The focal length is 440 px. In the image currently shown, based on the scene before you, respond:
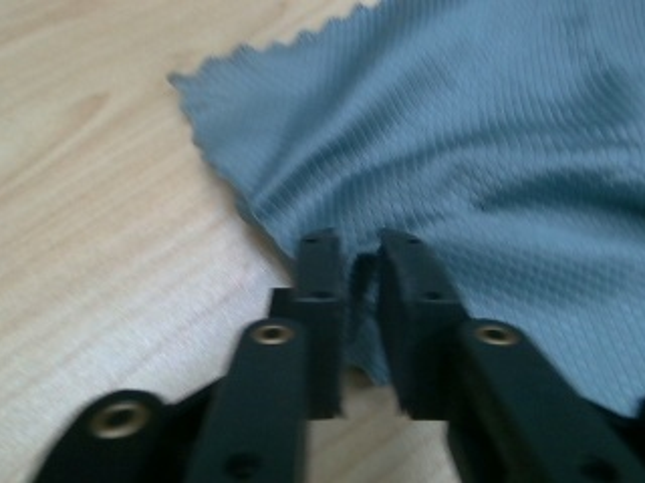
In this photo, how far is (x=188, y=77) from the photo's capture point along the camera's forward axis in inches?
6.45

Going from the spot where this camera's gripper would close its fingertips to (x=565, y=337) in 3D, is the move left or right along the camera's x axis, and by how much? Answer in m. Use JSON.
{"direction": "right", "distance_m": 0.050}

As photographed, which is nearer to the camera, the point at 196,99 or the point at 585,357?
the point at 585,357

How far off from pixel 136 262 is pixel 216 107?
0.06 metres

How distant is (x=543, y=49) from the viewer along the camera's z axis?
170 millimetres

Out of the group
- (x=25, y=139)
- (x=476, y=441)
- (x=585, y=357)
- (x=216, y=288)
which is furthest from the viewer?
(x=25, y=139)

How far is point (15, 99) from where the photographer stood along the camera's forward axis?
16.0cm

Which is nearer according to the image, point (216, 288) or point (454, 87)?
point (216, 288)

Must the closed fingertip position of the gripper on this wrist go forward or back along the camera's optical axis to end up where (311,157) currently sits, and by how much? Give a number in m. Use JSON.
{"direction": "forward", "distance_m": 0.019}

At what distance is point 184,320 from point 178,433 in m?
0.06

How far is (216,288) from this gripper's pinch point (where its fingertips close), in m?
0.04

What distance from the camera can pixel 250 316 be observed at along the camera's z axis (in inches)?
4.84

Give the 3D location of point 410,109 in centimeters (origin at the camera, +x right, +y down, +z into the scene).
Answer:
(3.0, -4.5, 14.9)

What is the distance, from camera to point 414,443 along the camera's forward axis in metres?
0.11

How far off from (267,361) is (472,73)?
0.14m

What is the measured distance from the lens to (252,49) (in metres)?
0.17

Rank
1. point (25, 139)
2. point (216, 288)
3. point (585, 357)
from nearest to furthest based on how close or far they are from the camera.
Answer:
point (585, 357)
point (216, 288)
point (25, 139)

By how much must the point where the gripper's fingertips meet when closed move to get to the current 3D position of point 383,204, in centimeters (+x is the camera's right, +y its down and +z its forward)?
(1.0, -1.8, 1.3)

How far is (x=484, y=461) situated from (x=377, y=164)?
0.293 feet

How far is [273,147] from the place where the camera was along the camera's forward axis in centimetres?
14.2

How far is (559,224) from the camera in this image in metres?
0.12

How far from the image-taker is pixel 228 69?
16.5 cm

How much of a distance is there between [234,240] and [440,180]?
64mm

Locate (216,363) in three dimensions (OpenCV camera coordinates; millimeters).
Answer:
(-28, 33, 117)

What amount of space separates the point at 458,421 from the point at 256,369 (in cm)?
3.4

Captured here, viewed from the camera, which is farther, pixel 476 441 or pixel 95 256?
pixel 95 256

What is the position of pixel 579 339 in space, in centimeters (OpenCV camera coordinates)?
(6.1, 2.3, 10.4)
